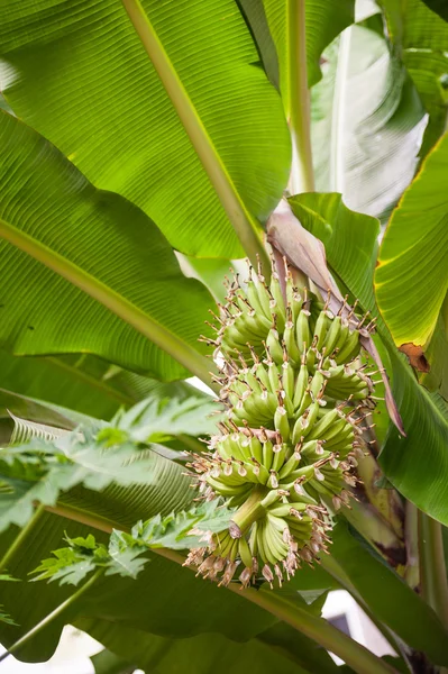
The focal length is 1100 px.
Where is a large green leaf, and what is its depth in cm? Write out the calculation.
Pixel: (365, 121)
Endpoints: (363, 25), (369, 213)
Size in pixels = sqrt((369 - 363)^2 + (213 - 25)^2) = 188 px
Real size: about 54.6 cm
Distance = focal length * real size / size in pixels = 1100 * 54.6 / 188 = 319.5 cm
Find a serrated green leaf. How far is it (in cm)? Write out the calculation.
Pixel: (134, 544)
Endpoints: (37, 577), (228, 515)
Size in pixels = sqrt((228 - 37)^2 + (577 - 515)^2) = 201 px
Real size: about 27.5 cm
Distance = focal length * real size / size in pixels = 1100 * 27.5 / 201 = 150.5 cm
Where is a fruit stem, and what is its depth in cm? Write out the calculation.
Pixel: (248, 512)
Endpoints: (232, 537), (265, 488)
Size in pixels = sqrt((265 - 232)^2 + (537 - 488)^2) = 59 px
Real size: about 10.3 cm
Distance = focal length * real size / size in pixels = 1100 * 10.3 / 59 = 192.0 cm
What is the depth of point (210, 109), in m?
2.568
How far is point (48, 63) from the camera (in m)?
2.477
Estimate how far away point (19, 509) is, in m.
1.334
